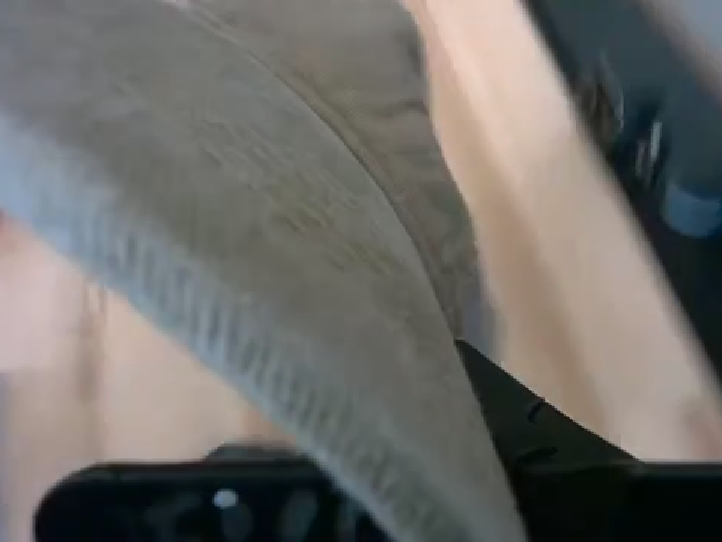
If I'm looking through this camera, how far away is the spot at (x=597, y=350)? Round it.
31 cm
how far away is the spot at (x=495, y=280) from the camera in this shot
Round it.
33 cm
Which object lies further away from the lens, the spot at (x=677, y=410) or the spot at (x=570, y=169)?
the spot at (x=570, y=169)
What's the distance to the spot at (x=701, y=270) from the camera position? Round it.
32 cm
Of the two, the spot at (x=615, y=137) and the spot at (x=530, y=425), which one is farther back?
the spot at (x=615, y=137)
